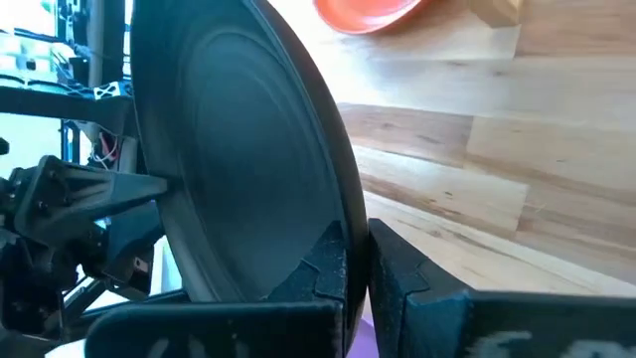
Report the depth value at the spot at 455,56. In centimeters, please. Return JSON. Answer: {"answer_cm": 26.9}
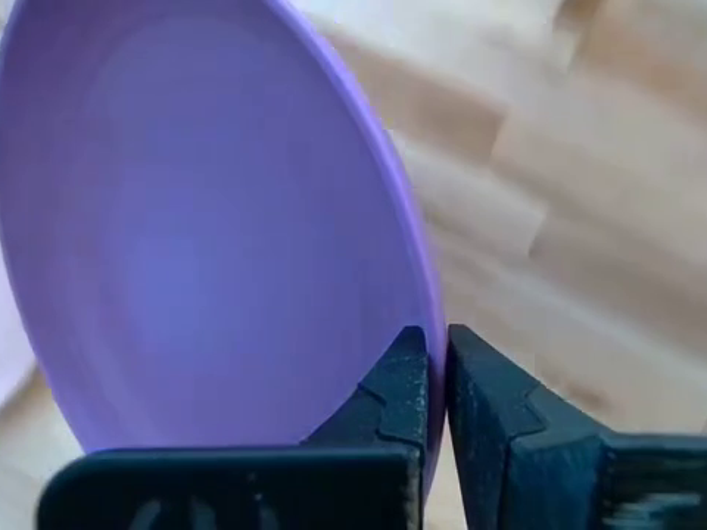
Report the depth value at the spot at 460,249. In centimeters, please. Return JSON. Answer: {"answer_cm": 29.7}
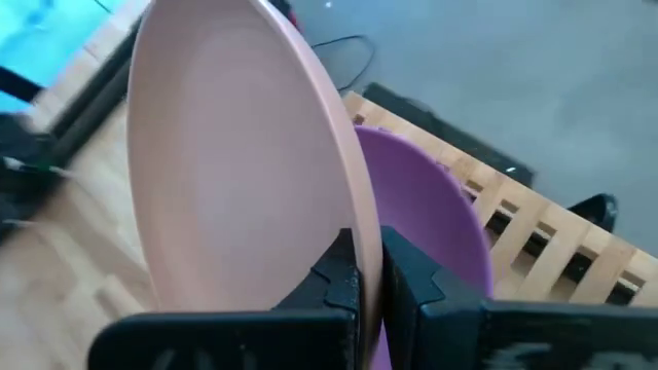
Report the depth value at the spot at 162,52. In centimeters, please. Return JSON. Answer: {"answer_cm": 15.8}
